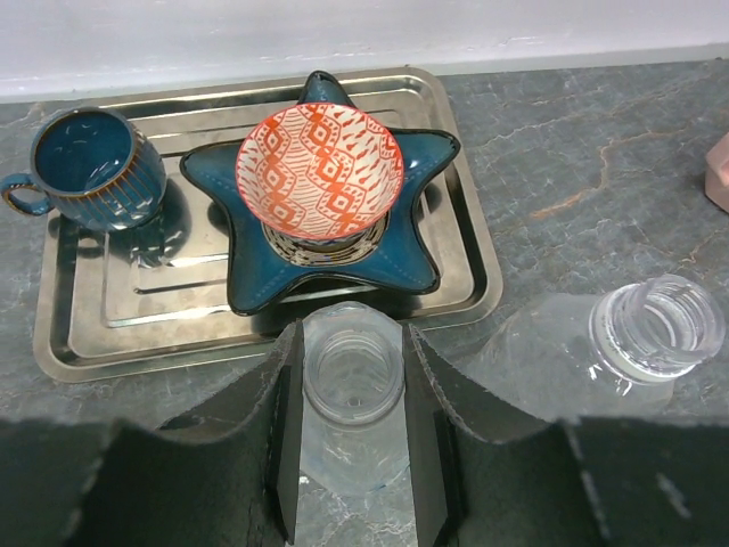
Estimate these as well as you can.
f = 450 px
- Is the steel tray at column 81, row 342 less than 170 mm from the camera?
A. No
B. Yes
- A.
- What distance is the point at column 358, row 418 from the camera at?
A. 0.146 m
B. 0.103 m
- A.
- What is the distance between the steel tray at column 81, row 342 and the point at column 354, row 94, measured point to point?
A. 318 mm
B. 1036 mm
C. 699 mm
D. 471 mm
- A.
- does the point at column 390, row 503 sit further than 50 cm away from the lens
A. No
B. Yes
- A.
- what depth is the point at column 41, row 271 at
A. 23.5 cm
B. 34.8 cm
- B.
